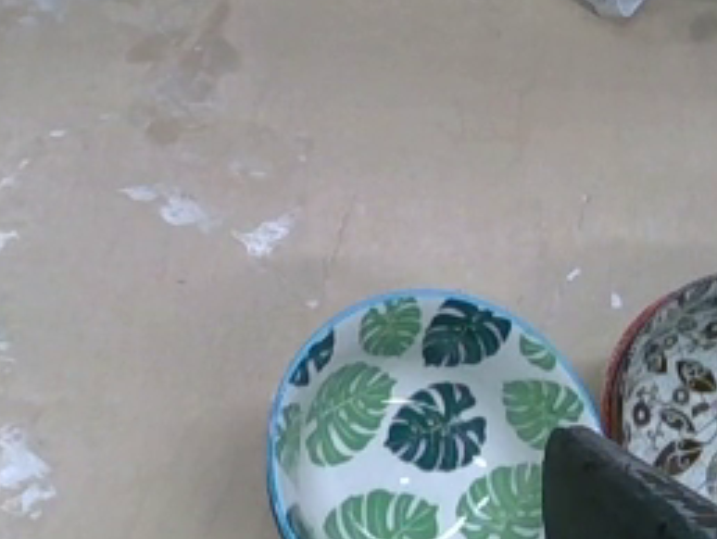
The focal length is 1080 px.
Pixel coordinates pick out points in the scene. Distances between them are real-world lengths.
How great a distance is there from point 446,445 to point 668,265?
0.147 meters

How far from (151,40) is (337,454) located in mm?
197

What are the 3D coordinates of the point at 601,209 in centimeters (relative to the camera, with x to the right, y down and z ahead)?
(10.8, -2.7, 49.4)

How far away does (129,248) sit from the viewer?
17.26 inches

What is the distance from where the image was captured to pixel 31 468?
0.407m

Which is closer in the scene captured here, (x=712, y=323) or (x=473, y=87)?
(x=712, y=323)

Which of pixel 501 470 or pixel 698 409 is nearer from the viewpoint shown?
pixel 501 470

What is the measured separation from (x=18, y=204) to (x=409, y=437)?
18.3cm

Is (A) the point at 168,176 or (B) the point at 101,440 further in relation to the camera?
(A) the point at 168,176

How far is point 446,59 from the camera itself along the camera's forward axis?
49.6 centimetres

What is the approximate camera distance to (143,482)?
1.362ft

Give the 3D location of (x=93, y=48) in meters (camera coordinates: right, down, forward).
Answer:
(-0.114, -0.095, 0.458)

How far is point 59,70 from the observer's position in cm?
45.2

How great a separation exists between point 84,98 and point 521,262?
0.657 feet

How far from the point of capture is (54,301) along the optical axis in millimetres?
425

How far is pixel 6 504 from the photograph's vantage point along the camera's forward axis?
0.401 m

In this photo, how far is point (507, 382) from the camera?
1.332 feet

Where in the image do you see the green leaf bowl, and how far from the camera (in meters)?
[434, 465], 0.415 meters
